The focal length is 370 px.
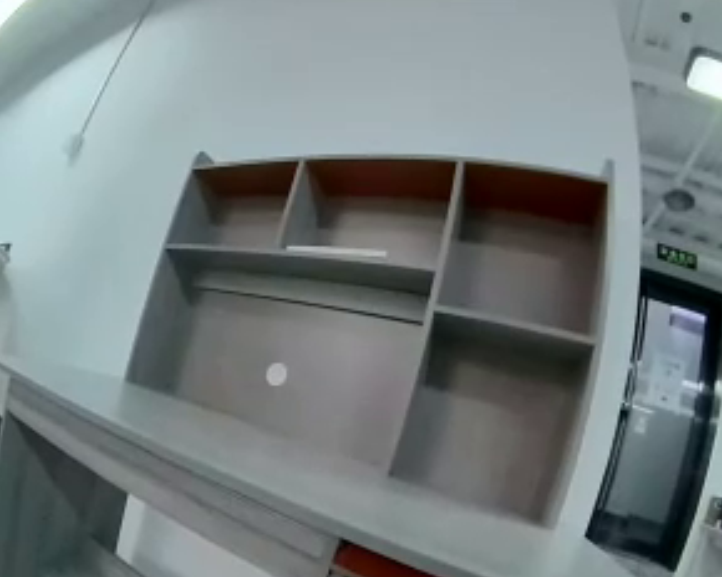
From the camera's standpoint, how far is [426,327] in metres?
0.594

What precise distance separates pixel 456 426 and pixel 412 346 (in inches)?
6.63

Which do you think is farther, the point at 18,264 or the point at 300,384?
the point at 18,264

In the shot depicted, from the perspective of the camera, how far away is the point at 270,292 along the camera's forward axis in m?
0.837

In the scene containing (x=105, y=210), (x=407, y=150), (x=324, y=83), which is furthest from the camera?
(x=105, y=210)

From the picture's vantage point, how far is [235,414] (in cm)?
75.2

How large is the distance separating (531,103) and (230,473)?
98.1cm

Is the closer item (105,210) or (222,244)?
(222,244)

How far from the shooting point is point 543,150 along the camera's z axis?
825mm

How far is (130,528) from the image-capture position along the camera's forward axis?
687mm

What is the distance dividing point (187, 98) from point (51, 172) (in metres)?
0.838

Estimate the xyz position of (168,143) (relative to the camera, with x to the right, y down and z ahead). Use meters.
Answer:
(-0.611, -0.524, 1.190)

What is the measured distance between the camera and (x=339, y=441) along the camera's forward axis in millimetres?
680

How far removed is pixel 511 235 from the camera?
75.9 centimetres

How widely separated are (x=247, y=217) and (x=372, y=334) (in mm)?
453

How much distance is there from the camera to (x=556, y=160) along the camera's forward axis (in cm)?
80.9

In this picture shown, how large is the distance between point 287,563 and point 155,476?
0.580 ft

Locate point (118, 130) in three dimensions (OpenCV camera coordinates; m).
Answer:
(-0.908, -0.695, 1.341)

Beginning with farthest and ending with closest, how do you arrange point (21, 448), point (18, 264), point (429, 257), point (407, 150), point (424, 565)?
point (18, 264) → point (407, 150) → point (429, 257) → point (21, 448) → point (424, 565)

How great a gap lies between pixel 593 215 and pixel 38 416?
999 mm

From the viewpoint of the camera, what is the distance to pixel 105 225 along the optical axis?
1150 millimetres

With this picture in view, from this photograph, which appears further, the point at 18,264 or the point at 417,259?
the point at 18,264

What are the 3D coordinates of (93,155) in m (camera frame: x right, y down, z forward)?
(-1.038, -0.621, 1.345)
